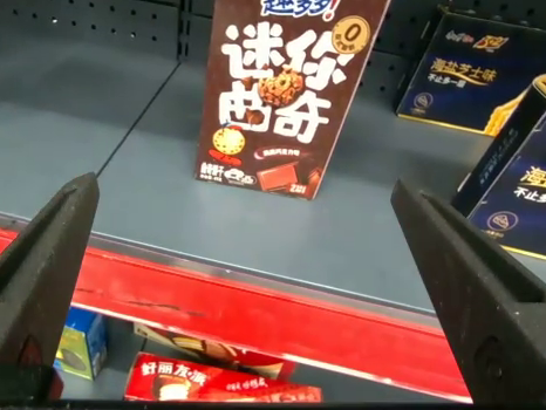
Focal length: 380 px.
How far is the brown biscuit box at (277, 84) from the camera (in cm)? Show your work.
Real size ≈ 9.0 cm
Edges: (206, 76), (354, 94)
Apparent size = sqrt((354 - 206)^2 + (94 - 76)^2) = 149 px
Distance = focal length * real size / apparent size = 380 * 9.0 / 149 = 23.0 cm
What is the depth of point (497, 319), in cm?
7.6
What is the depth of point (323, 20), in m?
0.206
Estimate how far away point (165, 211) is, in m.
0.255
